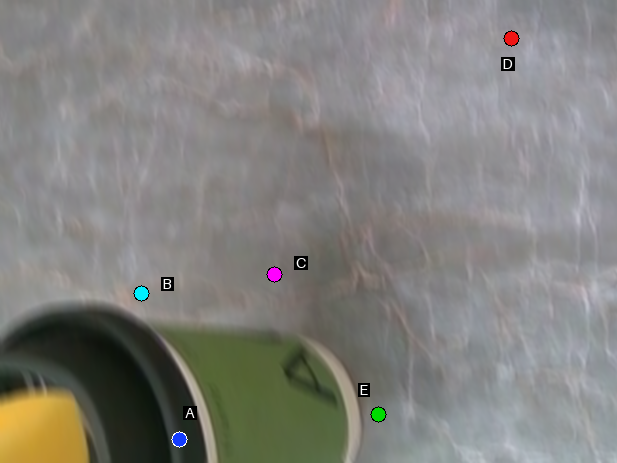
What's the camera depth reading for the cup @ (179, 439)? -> ~190 mm
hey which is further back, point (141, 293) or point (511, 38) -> point (141, 293)
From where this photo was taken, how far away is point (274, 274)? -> ~311 mm
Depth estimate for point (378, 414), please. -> ~281 mm
